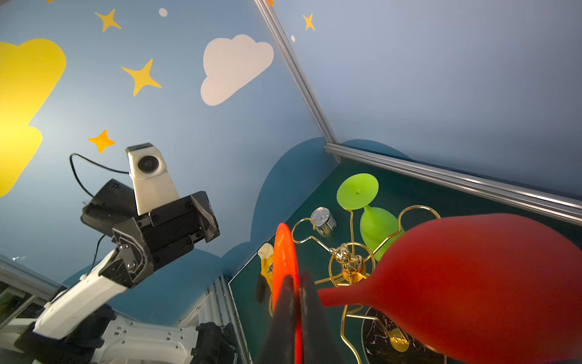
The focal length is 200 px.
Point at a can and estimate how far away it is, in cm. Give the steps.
Position in the image: (322, 217)
Endpoints: (316, 209), (330, 234)
Size in the image = √((330 − 316)² + (234 − 209)²) = 29 px
Real size ≈ 9.5 cm
Distance = focal length × real size / size in the image = 200 × 9.5 / 29 = 65.5 cm
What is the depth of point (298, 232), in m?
0.796
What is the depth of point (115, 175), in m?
0.625
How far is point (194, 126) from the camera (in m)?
0.699
